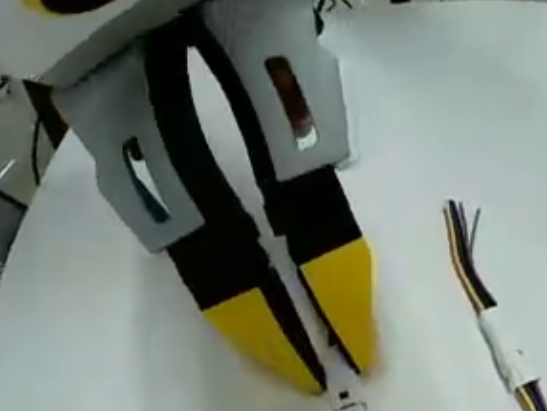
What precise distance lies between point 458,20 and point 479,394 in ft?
1.43

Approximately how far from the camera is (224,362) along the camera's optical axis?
0.15 metres

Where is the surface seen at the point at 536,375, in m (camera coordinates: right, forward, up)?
(0.085, 0.104, -0.055)

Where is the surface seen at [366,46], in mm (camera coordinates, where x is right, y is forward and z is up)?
(83, 366, 157)

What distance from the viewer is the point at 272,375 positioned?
0.465ft

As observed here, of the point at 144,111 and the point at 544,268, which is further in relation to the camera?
the point at 544,268

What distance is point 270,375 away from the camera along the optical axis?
14.2cm

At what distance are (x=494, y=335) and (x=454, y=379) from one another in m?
0.02

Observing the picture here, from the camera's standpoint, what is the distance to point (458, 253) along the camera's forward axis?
6.31 inches

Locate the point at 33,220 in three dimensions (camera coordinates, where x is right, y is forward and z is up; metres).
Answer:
(-0.187, 0.273, -0.004)

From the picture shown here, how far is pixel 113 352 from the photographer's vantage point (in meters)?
0.17

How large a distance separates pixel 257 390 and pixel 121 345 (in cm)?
7.2

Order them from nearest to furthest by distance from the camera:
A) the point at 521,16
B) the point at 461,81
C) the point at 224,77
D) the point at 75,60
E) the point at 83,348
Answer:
1. the point at 75,60
2. the point at 224,77
3. the point at 83,348
4. the point at 461,81
5. the point at 521,16

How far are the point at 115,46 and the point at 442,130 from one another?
0.20 m

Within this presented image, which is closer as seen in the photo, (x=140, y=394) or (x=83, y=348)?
(x=140, y=394)

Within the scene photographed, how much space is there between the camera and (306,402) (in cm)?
13.1

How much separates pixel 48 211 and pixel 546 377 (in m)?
0.32

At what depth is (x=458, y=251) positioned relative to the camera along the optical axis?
16.1cm

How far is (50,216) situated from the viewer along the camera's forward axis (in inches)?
10.58

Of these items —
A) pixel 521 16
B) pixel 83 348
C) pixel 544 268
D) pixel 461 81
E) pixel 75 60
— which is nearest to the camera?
pixel 75 60

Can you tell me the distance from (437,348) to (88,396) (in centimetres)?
14.9

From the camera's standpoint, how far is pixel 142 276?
198mm

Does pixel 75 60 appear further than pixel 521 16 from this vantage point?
No
